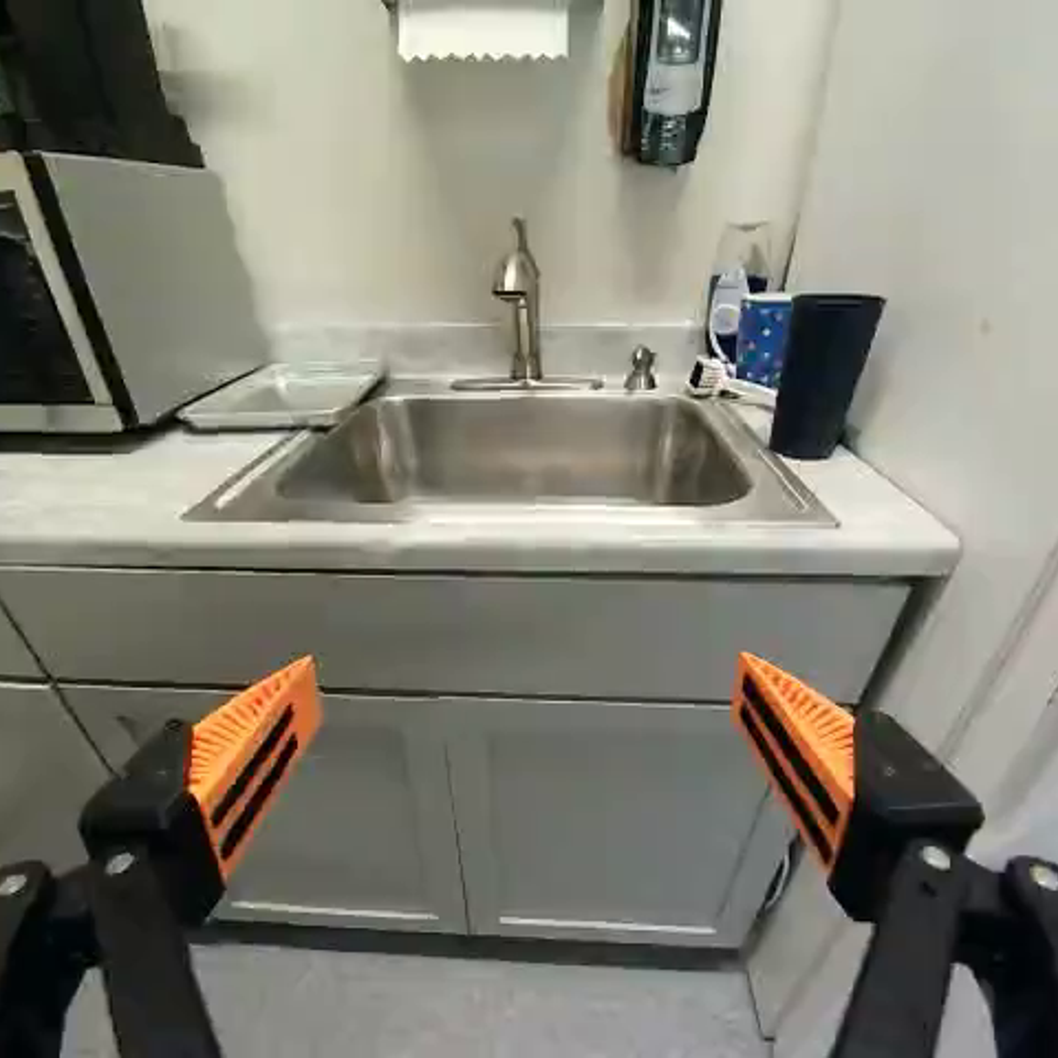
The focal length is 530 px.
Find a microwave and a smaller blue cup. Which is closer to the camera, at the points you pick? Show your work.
Microwave: pixel (159, 265), depth ≈ 68.8 cm
Smaller blue cup: pixel (765, 336), depth ≈ 78.3 cm
Comparison: 68.8 < 78.3
Answer: microwave
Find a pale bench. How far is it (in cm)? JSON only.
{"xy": [895, 516], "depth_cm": 48.3}
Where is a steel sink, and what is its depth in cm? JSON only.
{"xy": [525, 455], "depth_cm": 91.2}
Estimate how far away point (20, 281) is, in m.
0.566
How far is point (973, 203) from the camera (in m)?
0.444
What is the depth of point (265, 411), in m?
0.776
